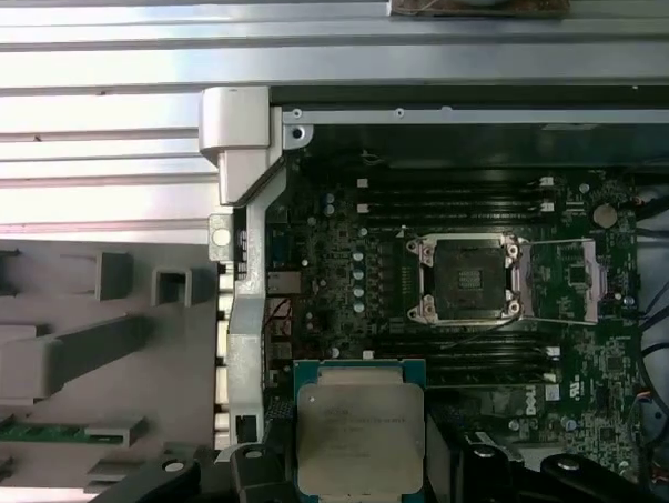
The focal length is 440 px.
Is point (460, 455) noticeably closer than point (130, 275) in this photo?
Yes

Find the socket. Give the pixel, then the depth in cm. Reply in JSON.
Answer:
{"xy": [467, 278], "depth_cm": 36.3}

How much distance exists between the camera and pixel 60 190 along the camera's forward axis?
1.241 feet

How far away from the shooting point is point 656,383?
0.378m

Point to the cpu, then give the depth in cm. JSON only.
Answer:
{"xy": [361, 443], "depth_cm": 14.7}

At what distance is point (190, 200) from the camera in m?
0.380

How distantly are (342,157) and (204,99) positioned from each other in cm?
13.1

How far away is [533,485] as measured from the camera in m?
0.106

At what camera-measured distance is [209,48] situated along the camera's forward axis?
1.260 ft

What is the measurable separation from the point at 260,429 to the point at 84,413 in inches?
9.52

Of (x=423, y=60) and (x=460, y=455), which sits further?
(x=423, y=60)

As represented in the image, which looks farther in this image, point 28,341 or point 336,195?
point 336,195

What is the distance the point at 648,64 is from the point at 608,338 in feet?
0.812

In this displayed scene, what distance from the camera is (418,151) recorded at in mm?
316

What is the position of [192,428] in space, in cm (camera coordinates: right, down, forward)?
(-12.0, 14.9, 36.9)

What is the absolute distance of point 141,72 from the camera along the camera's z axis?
1.253 ft

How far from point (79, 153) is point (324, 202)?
22.0 cm

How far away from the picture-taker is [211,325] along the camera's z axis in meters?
0.373

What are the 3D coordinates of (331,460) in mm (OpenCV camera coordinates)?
(-1, 70, 148)
